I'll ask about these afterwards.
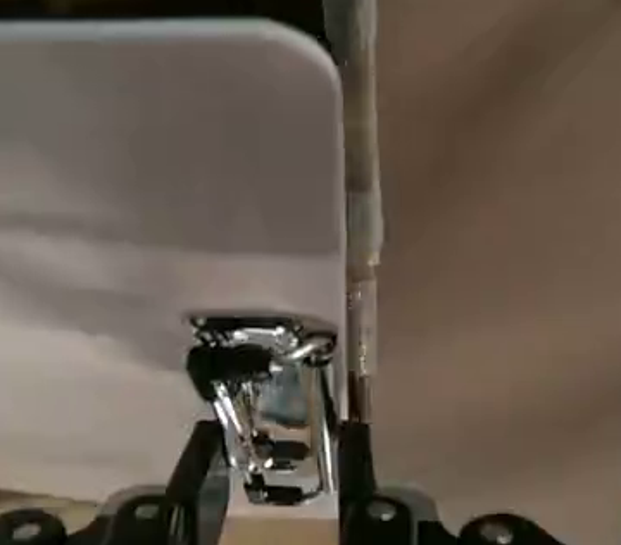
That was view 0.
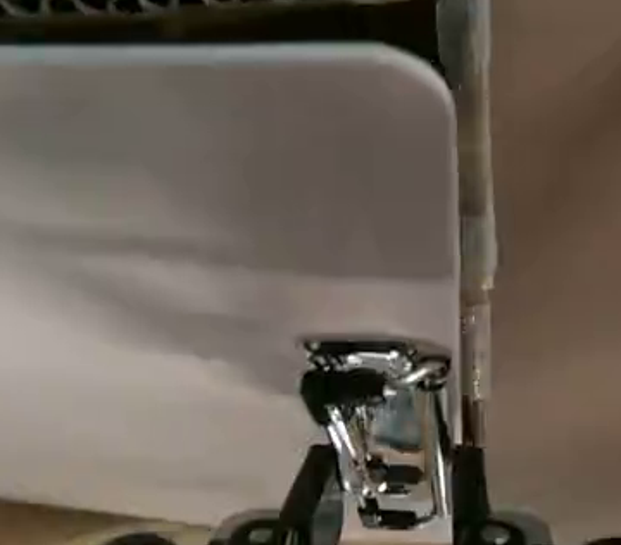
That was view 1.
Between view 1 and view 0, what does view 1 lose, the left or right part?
Right
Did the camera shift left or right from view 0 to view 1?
Left
